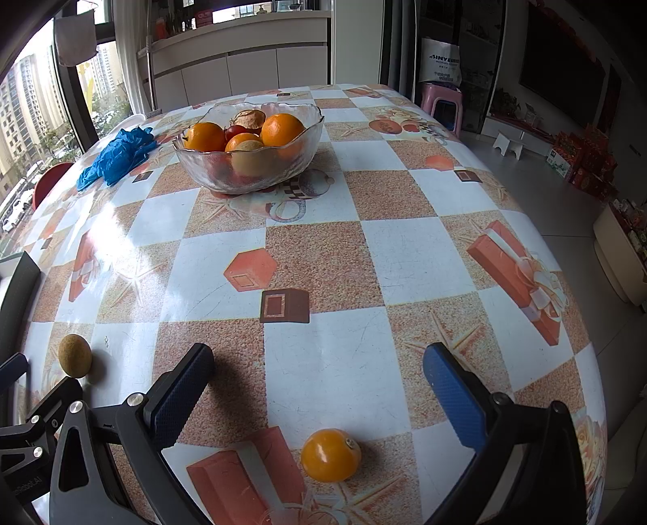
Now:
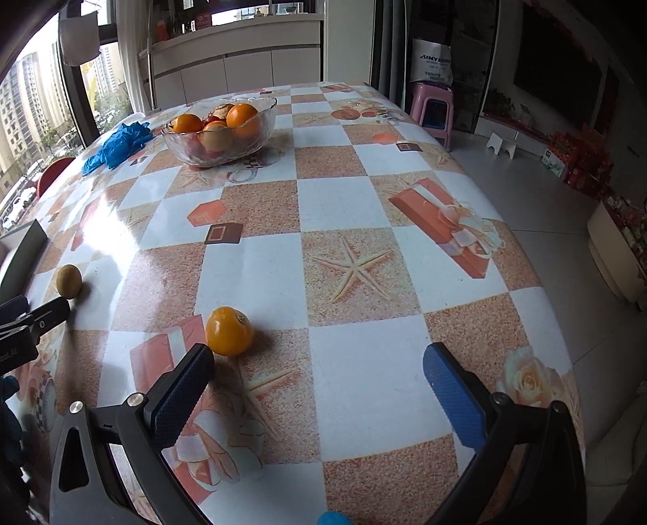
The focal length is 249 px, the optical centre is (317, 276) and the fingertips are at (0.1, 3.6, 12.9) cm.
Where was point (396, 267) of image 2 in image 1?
[488, 344]
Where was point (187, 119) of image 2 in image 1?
[205, 130]
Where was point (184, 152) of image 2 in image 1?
[207, 175]
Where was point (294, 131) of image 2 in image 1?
[335, 147]
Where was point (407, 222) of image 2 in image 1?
[490, 282]
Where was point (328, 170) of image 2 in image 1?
[393, 207]
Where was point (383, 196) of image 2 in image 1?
[461, 246]
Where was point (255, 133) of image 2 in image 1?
[302, 154]
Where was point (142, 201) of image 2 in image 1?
[154, 238]
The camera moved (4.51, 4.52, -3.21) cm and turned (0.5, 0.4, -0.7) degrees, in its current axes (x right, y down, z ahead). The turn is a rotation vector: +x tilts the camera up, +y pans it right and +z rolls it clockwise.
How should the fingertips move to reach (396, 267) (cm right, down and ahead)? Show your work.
Same point in image 1: (488, 344)
Lens distortion: too large to triangulate
Depth by eye ≈ 14.0 cm
Right of the camera ≈ 4.6 cm
Down from the camera ≈ -0.5 cm
From the fingertips = (right, down, depth) - fingertips = (4.6, -0.5, 14.0) - (0.1, 3.6, 12.9) = (4.5, -4.1, 1.1) cm
Would the fingertips close on that exact spot? no
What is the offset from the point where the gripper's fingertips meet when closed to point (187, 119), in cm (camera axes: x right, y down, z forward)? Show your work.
Same point in image 1: (205, 130)
Lens distortion: too large to triangulate
Depth by eye ≈ 19.5 cm
Right of the camera ≈ -13.6 cm
Down from the camera ≈ -16.3 cm
From the fingertips = (right, down, depth) - fingertips = (-13.6, -16.3, 19.5) - (0.1, 3.6, 12.9) = (-13.7, -19.9, 6.6) cm
Would the fingertips close on that exact spot? no
